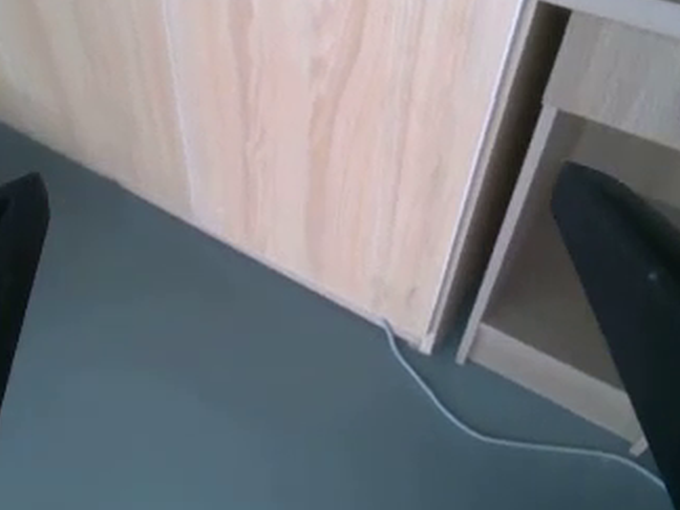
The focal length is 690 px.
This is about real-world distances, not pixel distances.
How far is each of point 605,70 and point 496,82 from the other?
3.56 inches

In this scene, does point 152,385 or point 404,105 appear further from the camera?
point 152,385

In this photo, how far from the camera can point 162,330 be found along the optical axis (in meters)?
1.031

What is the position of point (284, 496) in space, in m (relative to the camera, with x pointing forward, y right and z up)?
(0.926, -0.076, -0.318)

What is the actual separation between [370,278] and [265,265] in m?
0.215

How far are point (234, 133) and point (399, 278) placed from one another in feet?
0.947

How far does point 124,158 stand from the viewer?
1058 millimetres

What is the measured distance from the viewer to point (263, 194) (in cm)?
94.2

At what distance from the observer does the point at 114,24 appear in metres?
0.849

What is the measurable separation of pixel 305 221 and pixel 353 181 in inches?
5.00

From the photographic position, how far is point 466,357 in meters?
1.051

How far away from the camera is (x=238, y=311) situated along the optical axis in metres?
1.060

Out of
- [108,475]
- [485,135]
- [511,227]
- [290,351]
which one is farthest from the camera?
[290,351]

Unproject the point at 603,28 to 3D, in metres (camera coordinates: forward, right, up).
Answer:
(0.599, 0.214, 0.188)

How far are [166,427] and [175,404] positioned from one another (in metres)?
0.035

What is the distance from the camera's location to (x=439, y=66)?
2.224ft

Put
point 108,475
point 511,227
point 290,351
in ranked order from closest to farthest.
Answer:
point 511,227, point 108,475, point 290,351

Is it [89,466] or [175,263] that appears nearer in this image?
[89,466]

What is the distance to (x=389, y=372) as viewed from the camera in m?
1.036

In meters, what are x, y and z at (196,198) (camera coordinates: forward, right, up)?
(1.033, -0.219, 0.086)

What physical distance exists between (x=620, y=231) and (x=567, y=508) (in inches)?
36.85

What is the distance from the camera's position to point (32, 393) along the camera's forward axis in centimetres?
95.8

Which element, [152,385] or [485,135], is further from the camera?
[152,385]
